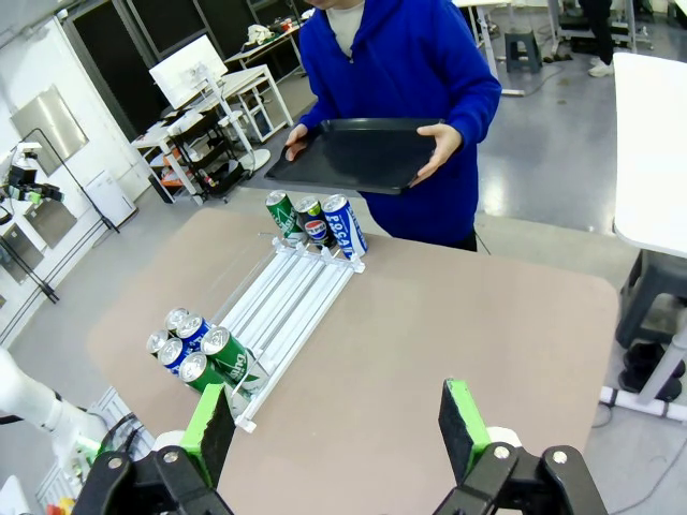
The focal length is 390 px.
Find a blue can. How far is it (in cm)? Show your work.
Location: (191, 329)
Endpoints: (186, 344), (199, 315)
Span in pixels = sqrt((199 - 186)^2 + (344 - 315)^2) = 32 px
True span ≈ 5.2 cm
Depth = focal length * true span / span in pixels = 390 * 5.2 / 32 = 63.4 cm
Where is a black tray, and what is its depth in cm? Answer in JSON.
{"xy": [363, 155], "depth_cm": 74.8}
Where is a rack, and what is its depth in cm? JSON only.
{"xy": [280, 303], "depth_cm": 77.1}
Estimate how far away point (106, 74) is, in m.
3.47
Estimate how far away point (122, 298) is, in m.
1.03
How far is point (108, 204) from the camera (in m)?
3.72
